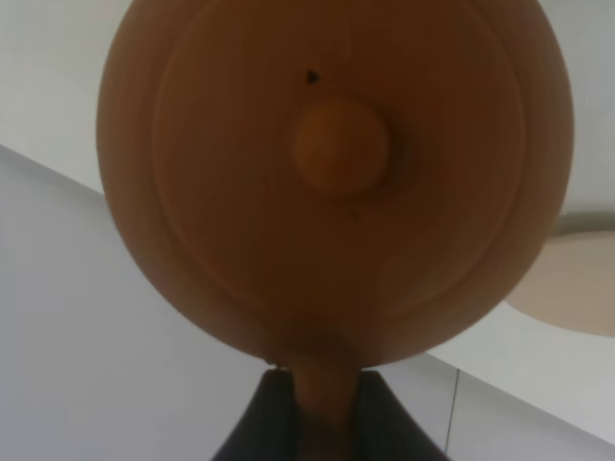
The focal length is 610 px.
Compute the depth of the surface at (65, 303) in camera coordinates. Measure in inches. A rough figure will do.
14in
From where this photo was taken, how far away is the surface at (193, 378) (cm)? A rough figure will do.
39cm
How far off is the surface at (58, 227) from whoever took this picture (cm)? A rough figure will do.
33cm
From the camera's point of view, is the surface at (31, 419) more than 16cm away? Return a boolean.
True
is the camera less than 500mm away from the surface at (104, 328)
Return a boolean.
True
